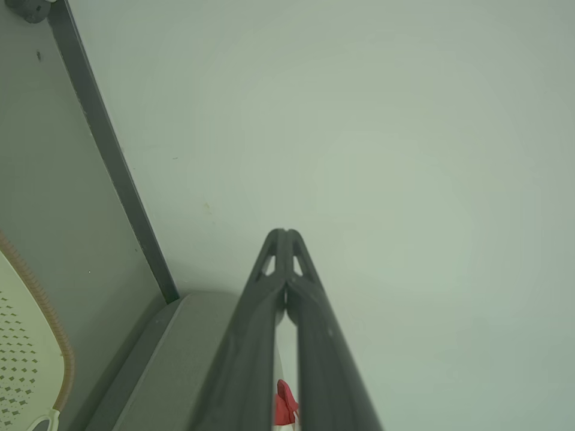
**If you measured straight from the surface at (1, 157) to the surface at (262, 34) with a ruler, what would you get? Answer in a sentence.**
The segment joining the surface at (1, 157) and the surface at (262, 34) has a length of 47.6 cm.

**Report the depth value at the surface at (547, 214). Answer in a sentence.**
The surface at (547, 214) is at a depth of 57.8 cm.

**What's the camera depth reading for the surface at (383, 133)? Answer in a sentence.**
The camera sees the surface at (383, 133) at a depth of 56.0 cm.

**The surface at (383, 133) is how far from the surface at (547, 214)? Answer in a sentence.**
The Euclidean distance from the surface at (547, 214) to the surface at (383, 133) measures 37.8 cm.

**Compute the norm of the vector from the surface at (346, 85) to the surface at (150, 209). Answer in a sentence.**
The distance of the surface at (346, 85) from the surface at (150, 209) is about 52.7 cm.

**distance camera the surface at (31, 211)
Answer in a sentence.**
The distance from the camera to the surface at (31, 211) is 49.0 cm.

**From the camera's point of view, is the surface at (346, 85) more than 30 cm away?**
yes

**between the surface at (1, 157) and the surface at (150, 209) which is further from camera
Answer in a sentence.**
Between the surface at (1, 157) and the surface at (150, 209), the greater distance from the camera belongs to the surface at (150, 209).

